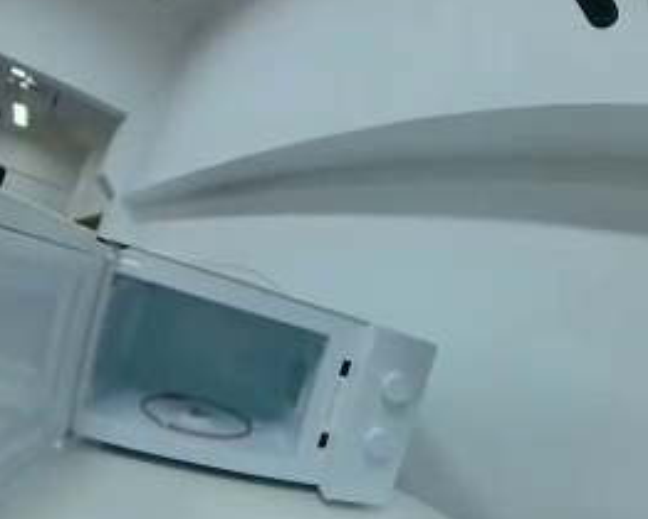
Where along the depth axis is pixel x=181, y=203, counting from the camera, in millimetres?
2152 millimetres
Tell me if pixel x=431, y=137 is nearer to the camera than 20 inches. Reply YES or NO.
NO
